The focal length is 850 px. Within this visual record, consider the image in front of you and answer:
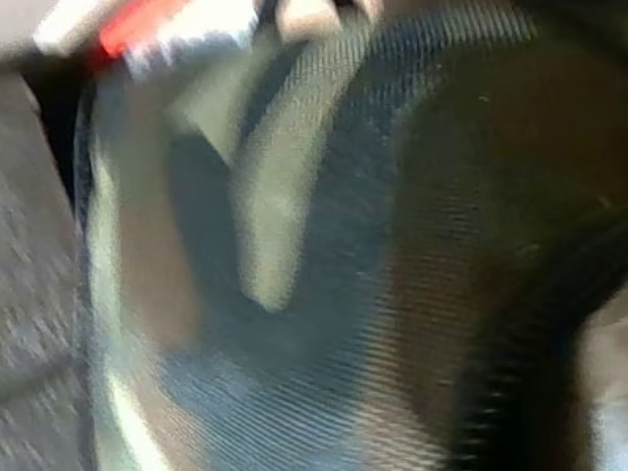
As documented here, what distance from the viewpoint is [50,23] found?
0.63 meters

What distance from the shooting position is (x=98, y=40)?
69.8 cm

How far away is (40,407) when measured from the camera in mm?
694

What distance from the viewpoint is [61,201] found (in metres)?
0.68

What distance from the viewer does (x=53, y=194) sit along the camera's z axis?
2.216ft

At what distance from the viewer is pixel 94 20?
0.63 m

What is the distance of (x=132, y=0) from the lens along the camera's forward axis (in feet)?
1.98

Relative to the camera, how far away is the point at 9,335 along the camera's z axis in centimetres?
65.0
